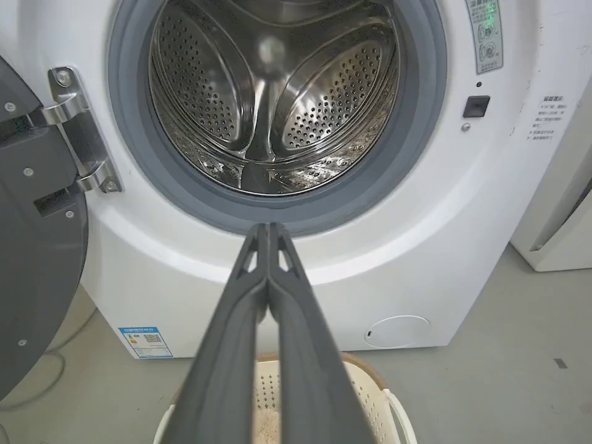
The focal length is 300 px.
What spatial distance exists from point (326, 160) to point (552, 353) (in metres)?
0.604

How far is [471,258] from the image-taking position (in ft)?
1.429

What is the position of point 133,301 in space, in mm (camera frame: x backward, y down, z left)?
(-457, 127, 257)

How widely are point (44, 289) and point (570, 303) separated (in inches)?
38.59

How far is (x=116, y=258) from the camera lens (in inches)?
15.62

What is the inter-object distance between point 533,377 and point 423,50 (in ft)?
2.059

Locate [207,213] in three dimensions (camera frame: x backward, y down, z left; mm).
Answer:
(-385, -10, 116)

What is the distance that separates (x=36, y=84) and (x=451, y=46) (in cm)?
39.5

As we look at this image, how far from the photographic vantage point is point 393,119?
14.02 inches

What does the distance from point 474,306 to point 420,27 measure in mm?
634

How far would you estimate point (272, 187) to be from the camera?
46.3 centimetres

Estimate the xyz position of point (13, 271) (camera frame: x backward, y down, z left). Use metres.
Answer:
(-0.271, 0.050, 0.280)

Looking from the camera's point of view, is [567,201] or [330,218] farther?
[567,201]

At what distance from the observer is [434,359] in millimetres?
606

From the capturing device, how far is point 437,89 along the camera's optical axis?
0.992 feet

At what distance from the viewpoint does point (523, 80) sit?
29.1 cm

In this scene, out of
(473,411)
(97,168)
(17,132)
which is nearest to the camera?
(17,132)

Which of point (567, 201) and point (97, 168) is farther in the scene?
point (567, 201)

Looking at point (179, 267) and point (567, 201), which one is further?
point (567, 201)

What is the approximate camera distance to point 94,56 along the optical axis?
0.262m

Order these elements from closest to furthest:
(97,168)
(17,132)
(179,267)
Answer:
(17,132), (97,168), (179,267)

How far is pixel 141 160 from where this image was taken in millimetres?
330

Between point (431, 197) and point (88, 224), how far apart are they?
42.0cm
